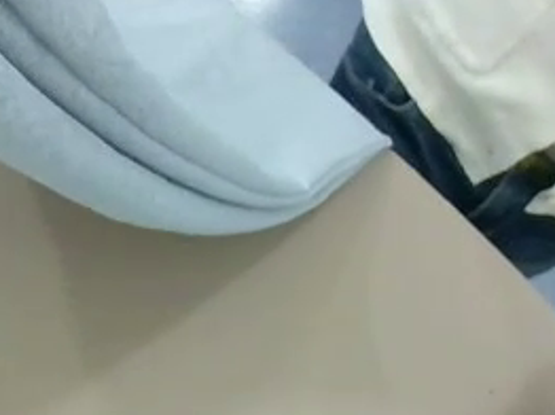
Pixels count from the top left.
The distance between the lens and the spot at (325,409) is 0.464 m.
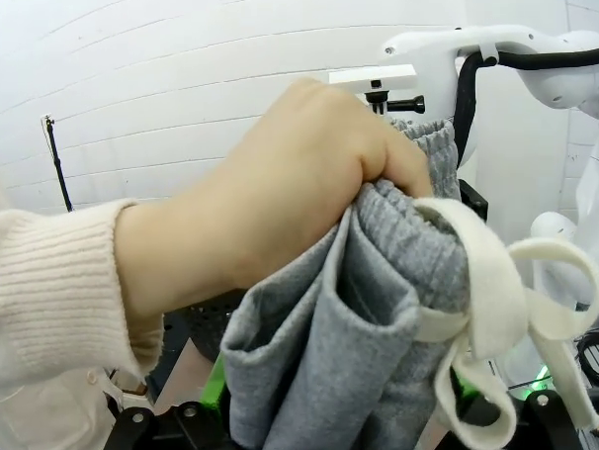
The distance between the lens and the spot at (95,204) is 1.960 m.
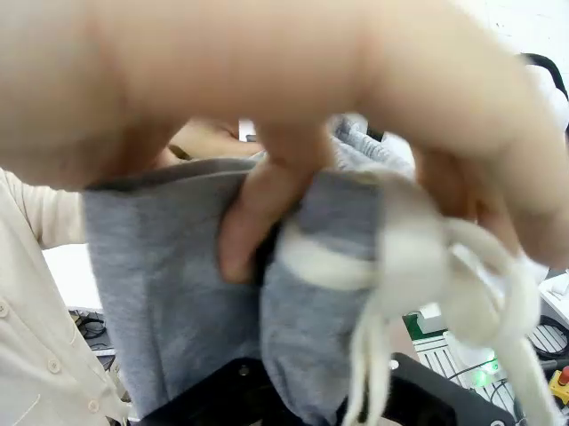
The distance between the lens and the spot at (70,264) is 1.239 m.
